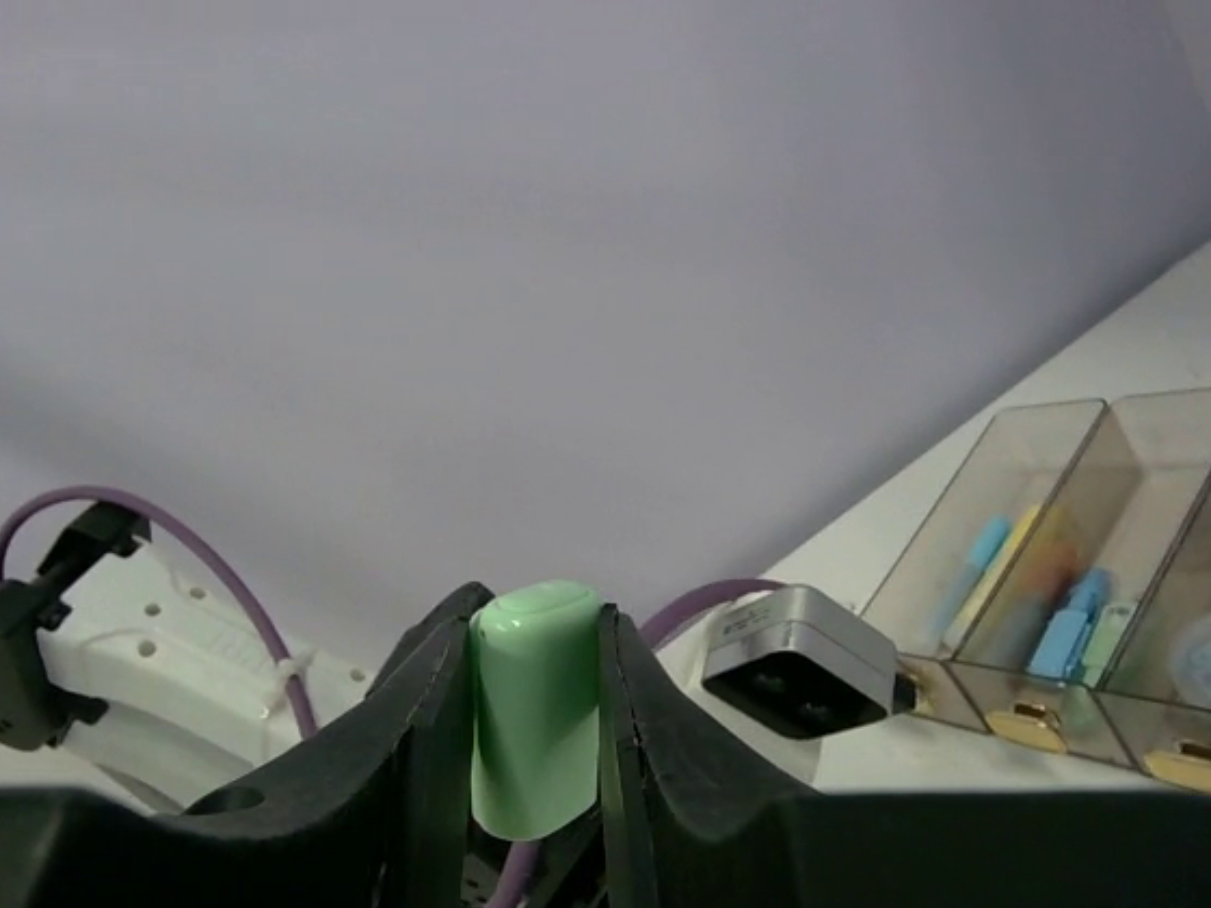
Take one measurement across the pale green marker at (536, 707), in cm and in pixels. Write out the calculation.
Real size: about 4.3 cm
Edges: (536, 586), (536, 837)
Apparent size = 837 - 586 = 251 px
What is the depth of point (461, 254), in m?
0.64
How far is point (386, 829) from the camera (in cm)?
7.4
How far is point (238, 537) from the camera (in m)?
0.70
